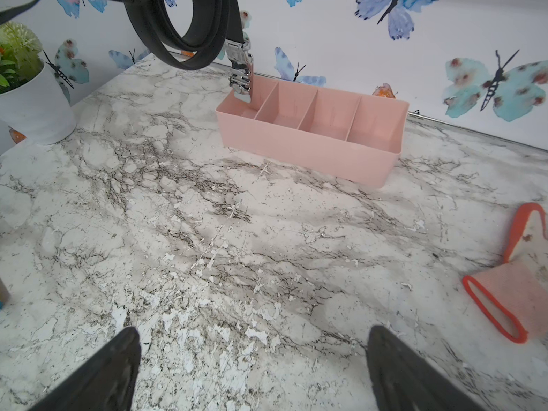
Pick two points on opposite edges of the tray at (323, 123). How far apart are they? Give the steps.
Real span: about 12.8 cm
Edge pixels: (302, 166), (316, 87)
Apparent span = sqrt((316 - 302)^2 + (166 - 87)^2) = 80 px
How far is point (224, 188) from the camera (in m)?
0.392
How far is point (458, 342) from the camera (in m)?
0.252
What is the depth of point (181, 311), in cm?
29.3
